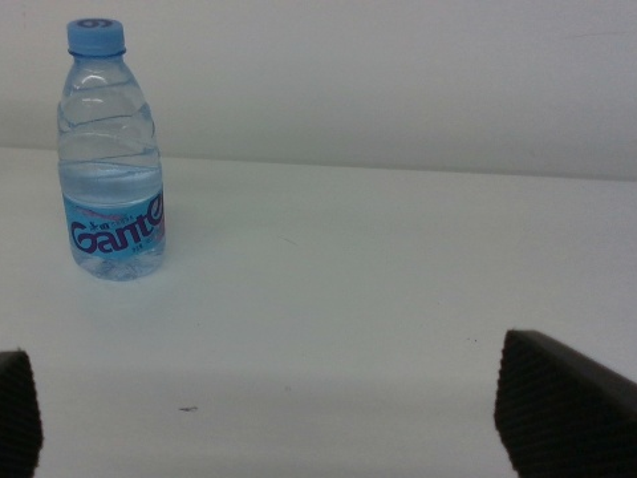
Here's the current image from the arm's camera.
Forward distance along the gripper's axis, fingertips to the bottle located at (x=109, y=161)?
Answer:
The bottle located at (x=109, y=161) is 25.9 centimetres ahead.
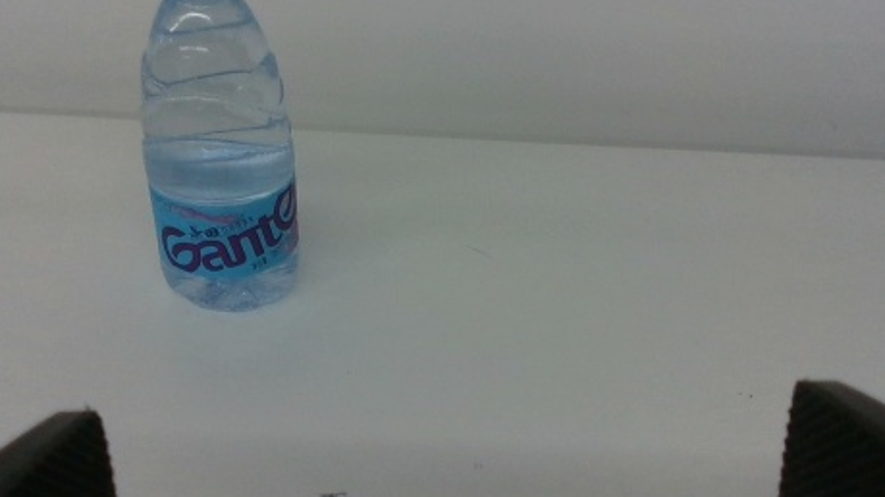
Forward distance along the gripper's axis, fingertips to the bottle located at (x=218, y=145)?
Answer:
The bottle located at (x=218, y=145) is 25.9 centimetres ahead.
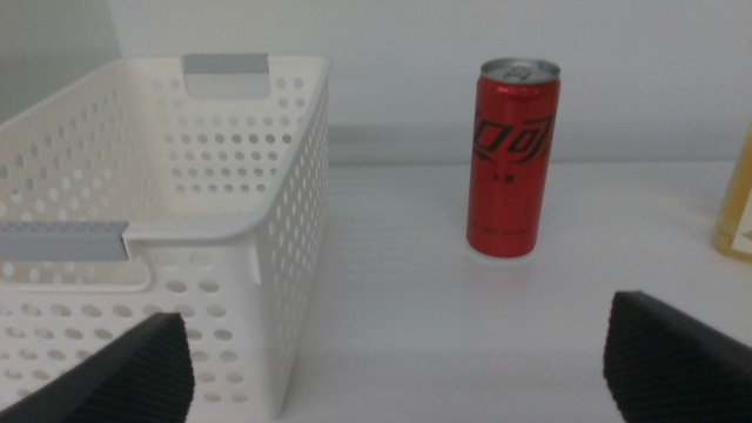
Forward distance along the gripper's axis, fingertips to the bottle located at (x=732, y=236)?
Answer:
The bottle located at (x=732, y=236) is 27.0 centimetres ahead.
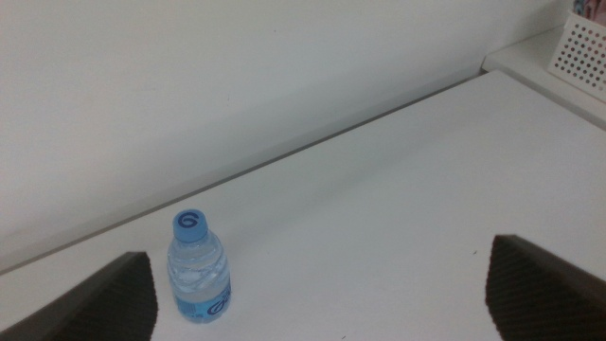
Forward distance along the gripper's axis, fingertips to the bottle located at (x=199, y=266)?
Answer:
The bottle located at (x=199, y=266) is 28.4 centimetres ahead.
